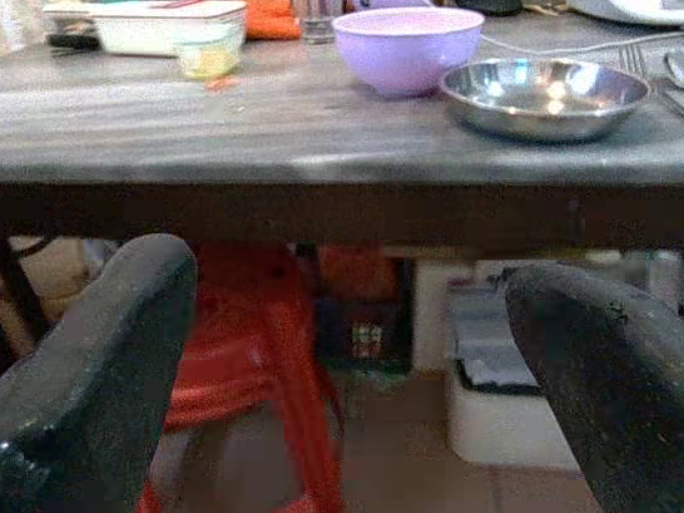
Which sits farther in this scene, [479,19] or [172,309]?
[479,19]

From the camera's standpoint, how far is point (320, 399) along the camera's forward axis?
0.737m

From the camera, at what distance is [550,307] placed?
9.1 cm

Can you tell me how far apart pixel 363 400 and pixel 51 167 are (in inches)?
32.30

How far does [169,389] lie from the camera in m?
0.088

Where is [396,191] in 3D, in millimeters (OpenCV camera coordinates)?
(41, -49, 382)

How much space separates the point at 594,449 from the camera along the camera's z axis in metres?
0.080

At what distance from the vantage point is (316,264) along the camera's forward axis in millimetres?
1086

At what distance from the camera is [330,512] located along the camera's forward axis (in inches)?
32.63

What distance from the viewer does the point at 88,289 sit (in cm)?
7.6

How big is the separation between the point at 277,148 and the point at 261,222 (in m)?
0.060

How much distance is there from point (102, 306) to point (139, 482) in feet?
0.092

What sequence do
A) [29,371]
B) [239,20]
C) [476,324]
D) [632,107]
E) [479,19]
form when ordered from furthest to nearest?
[476,324], [239,20], [479,19], [632,107], [29,371]

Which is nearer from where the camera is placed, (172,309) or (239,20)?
(172,309)

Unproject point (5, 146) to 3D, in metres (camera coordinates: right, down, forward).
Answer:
(-0.297, -0.097, 0.438)

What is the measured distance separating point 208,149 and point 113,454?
36.3 centimetres

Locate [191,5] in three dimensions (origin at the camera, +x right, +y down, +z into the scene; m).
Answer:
(-0.205, -0.340, 0.675)

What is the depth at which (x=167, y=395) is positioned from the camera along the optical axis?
0.287 ft

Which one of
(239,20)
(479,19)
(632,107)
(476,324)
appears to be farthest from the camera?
(476,324)

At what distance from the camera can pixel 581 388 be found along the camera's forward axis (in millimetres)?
83

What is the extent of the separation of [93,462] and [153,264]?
0.105 feet

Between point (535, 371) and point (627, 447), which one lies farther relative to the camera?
point (535, 371)

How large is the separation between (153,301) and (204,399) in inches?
23.93
